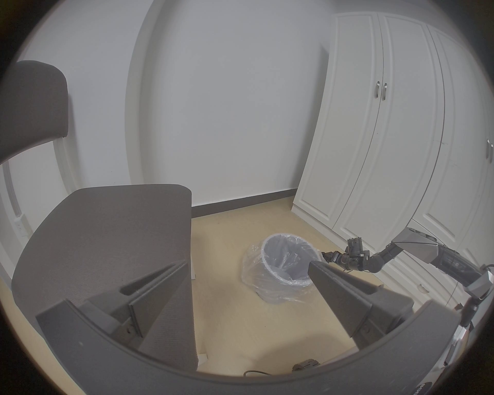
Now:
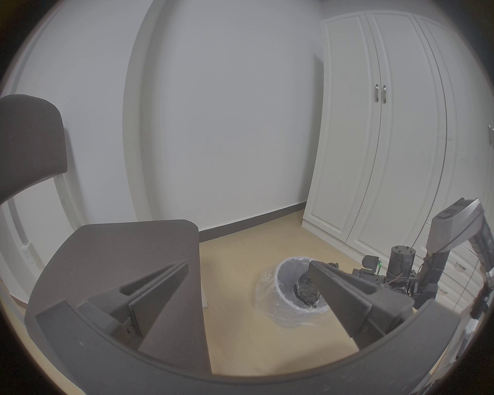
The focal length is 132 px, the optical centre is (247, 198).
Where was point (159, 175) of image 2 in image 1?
[156, 147]
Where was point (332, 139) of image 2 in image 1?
[329, 128]
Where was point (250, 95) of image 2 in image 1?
[253, 77]
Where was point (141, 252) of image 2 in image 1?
[136, 208]
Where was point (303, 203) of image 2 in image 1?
[294, 189]
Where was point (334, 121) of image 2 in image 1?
[332, 111]
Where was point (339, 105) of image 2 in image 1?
[339, 96]
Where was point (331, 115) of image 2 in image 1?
[330, 105]
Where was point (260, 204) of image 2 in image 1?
[253, 185]
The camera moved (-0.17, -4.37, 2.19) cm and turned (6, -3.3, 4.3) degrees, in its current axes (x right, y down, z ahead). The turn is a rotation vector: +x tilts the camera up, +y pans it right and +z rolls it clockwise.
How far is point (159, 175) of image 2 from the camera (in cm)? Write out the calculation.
Match in image 1: (156, 147)
Lens distortion: too large to triangulate
Estimated depth ≈ 57.9 cm
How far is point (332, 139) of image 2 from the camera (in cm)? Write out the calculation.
Match in image 1: (329, 128)
Lens distortion: too large to triangulate
Estimated depth ≈ 75.1 cm
